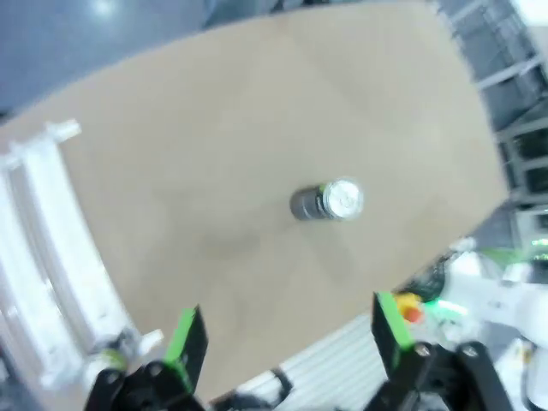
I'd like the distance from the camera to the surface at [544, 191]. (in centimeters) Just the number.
176.6

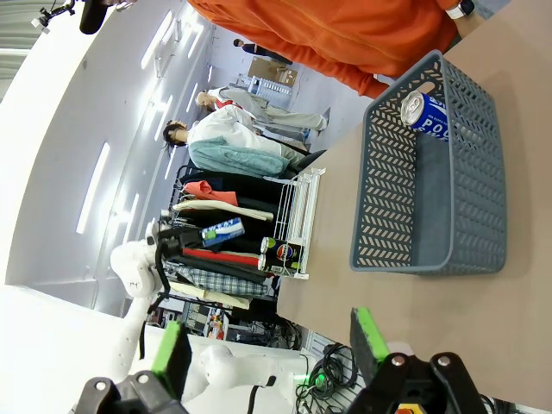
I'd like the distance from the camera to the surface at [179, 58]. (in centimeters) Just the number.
438.7

